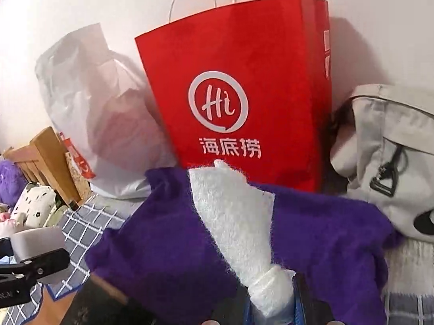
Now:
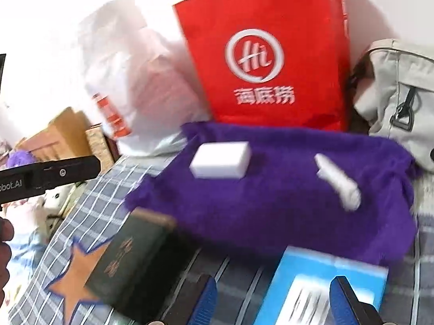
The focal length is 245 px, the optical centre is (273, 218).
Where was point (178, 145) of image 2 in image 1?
[143, 191]
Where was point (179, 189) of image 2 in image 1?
[139, 246]
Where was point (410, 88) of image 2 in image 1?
[396, 146]
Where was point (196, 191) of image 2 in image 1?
[156, 250]
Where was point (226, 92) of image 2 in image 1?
[190, 139]
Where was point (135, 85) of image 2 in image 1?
[96, 128]
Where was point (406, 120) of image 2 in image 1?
[388, 183]
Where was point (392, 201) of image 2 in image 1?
[361, 286]
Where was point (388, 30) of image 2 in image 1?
[378, 69]
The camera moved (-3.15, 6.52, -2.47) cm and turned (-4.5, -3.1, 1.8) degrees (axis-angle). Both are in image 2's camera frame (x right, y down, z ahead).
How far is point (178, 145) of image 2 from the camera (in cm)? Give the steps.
Same point in image 1: (143, 191)
Lens distortion: too large to triangulate
Depth ≈ 41.2 cm
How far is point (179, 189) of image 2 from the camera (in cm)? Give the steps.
Same point in image 1: (139, 246)
Lens distortion: too large to triangulate
Depth ≈ 34.6 cm
